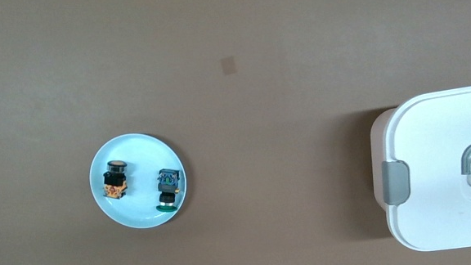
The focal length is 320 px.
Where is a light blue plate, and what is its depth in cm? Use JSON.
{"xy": [145, 154], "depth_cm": 60.5}
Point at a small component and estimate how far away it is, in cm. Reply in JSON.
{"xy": [115, 181], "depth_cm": 58.6}
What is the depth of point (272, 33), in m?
0.554
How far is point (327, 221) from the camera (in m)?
0.629
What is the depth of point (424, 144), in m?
0.442
